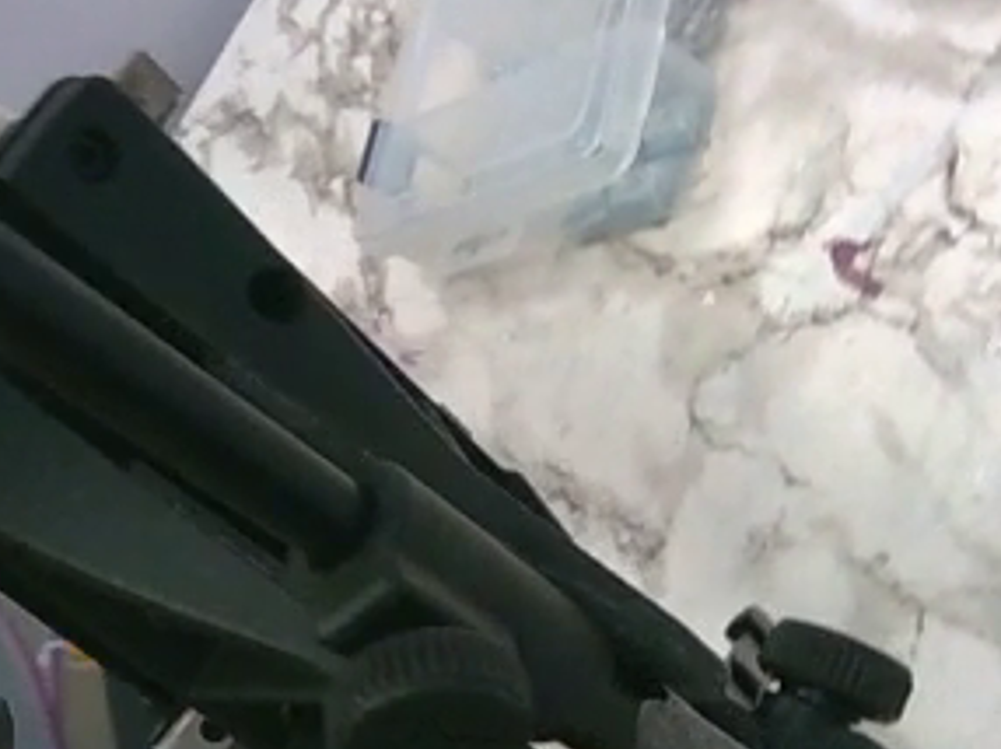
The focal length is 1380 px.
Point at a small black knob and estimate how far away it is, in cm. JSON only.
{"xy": [428, 715], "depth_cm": 13.9}
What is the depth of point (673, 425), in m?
0.409
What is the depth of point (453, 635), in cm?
14.1
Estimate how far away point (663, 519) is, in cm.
39.9
